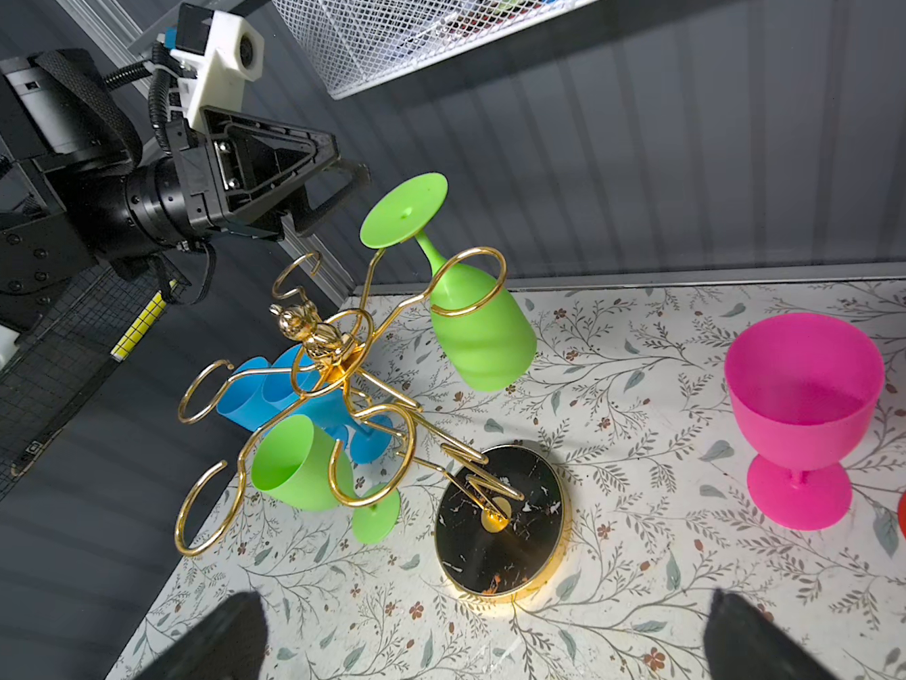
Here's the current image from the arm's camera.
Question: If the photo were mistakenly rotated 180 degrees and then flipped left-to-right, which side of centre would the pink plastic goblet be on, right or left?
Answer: Right.

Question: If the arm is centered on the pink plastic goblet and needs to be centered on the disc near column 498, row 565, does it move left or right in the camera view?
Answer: Left.

